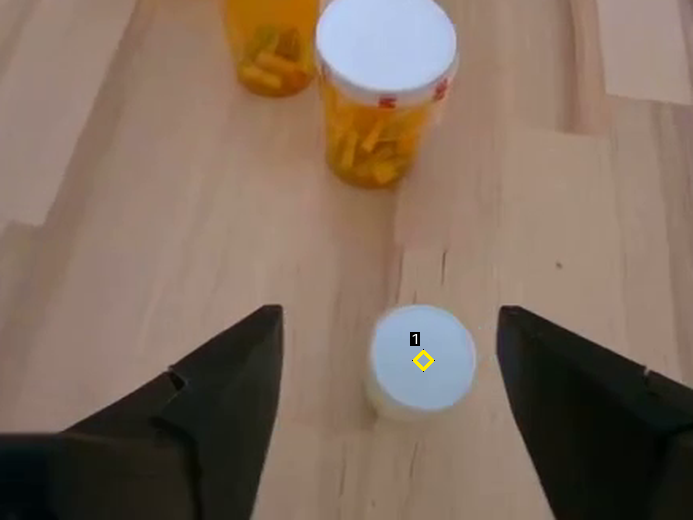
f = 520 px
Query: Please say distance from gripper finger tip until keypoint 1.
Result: Something like 2.4 cm.
